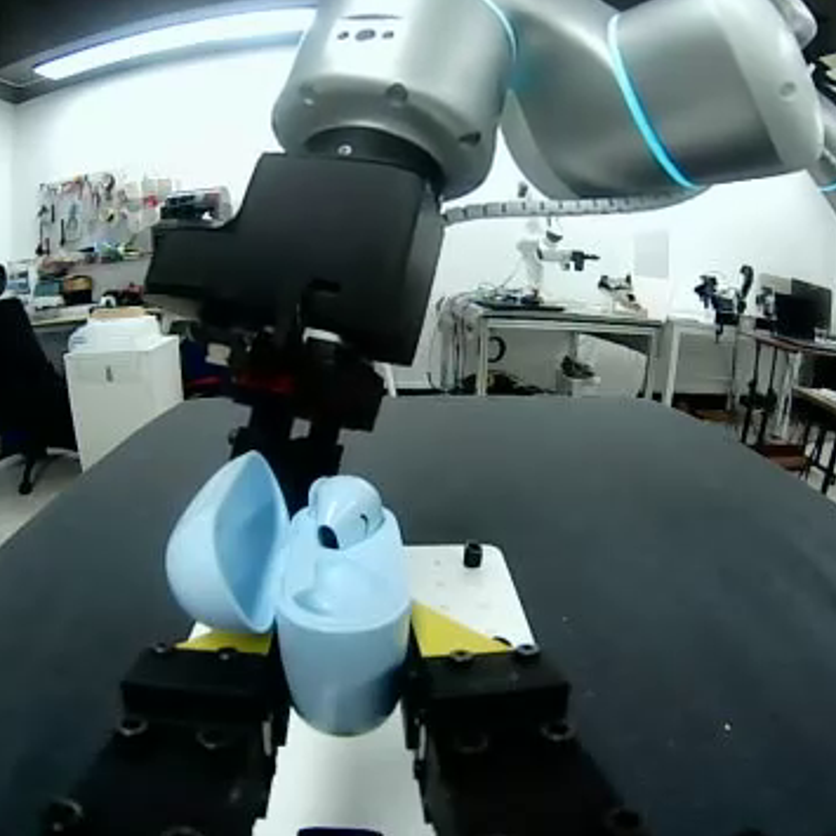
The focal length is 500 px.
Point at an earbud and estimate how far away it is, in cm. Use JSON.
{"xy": [347, 505], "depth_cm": 10.1}
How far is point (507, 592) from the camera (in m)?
0.238
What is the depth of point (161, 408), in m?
2.119
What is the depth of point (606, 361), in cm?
286.8
